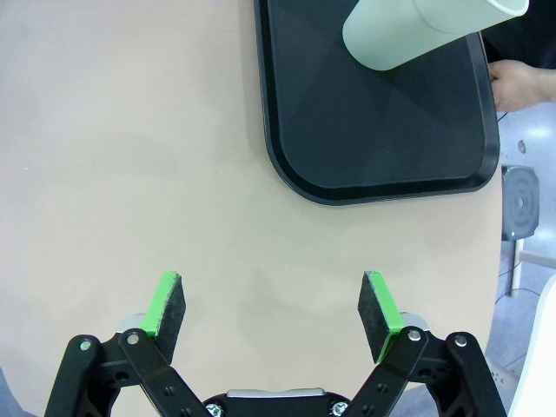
Quick one: depth of pixel [267, 50] in centimetres? Leave out the unit.
Answer:
25
Kindly provide the distance between pixel [87, 235] and pixel [267, 50]. [centimetres] Leave out the unit.
Answer:
23
How far back from the lens is pixel [251, 379] in centimetres? Leave out the unit.
Answer:
28
What is the depth value of pixel [439, 135] in centimetres? Leave out the unit.
Answer:
29
